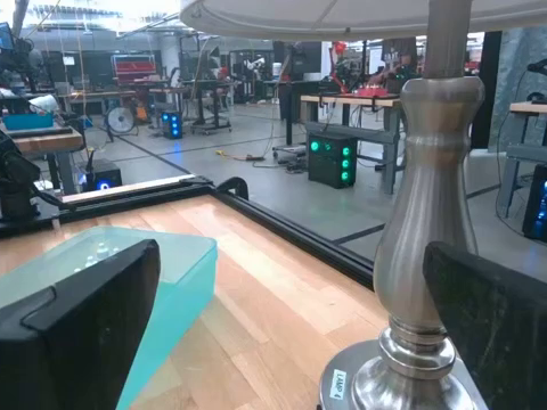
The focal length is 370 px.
Depth estimate for point column 163, row 156, please. Measure in centimetres.
Somewhere near 463.7cm.

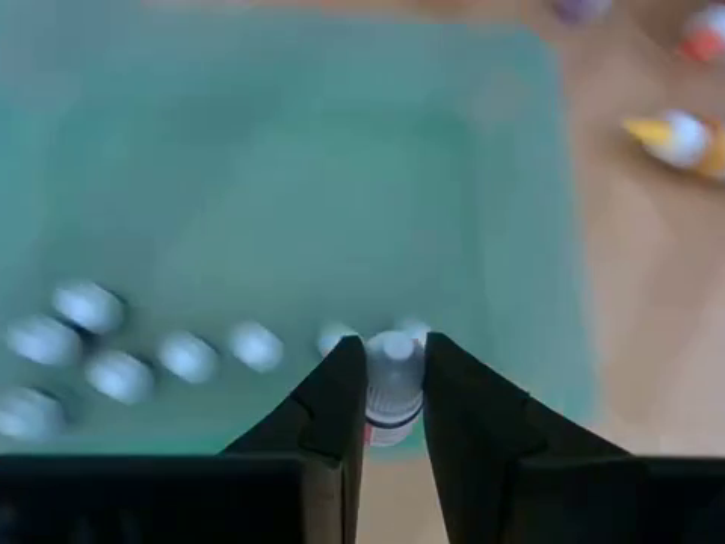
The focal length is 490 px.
Depth estimate for point column 112, row 89, please. Measure in centimetres.
Somewhere near 25.1cm.

